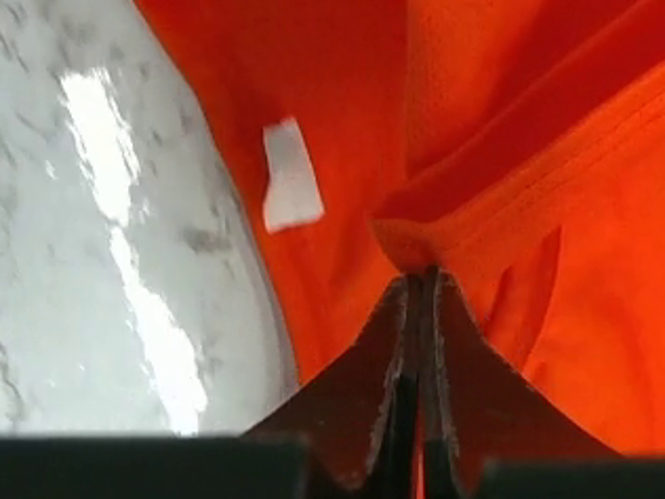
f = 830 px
Which of these is closer to the viewer: point x=320, y=398 or point x=205, y=312?
point x=320, y=398

What's the z-distance of point x=653, y=300 from the camera? No need to be exact.
242mm

Check if point x=630, y=72 is closer to camera than point x=102, y=125. Answer yes or no.
yes

Along the viewing direction, how far away is point x=236, y=220? No need to be exact.
222mm

how far away is point x=251, y=64 from the camera in this shot
No need to be exact.
208mm

What is the true 3D distance from point x=653, y=300 to point x=251, y=64? No need to be exact.
137mm

